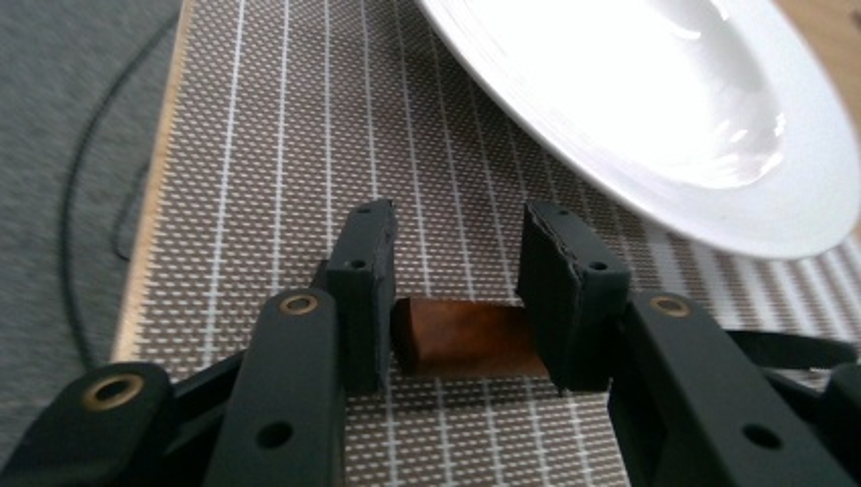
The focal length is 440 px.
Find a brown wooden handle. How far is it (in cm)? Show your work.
Location: (461, 339)
Edges: (470, 301), (470, 376)
Size in pixels = 376 - 301 = 75 px
Actual size ~ 1.5 cm
Depth = focal length * actual size / size in pixels = 440 * 1.5 / 75 = 8.8 cm
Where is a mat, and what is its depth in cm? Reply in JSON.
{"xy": [275, 153], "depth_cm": 11.5}
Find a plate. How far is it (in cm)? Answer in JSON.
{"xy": [660, 100], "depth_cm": 18.9}
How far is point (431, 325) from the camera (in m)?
0.087
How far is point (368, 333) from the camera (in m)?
0.075
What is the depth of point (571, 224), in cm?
9.0
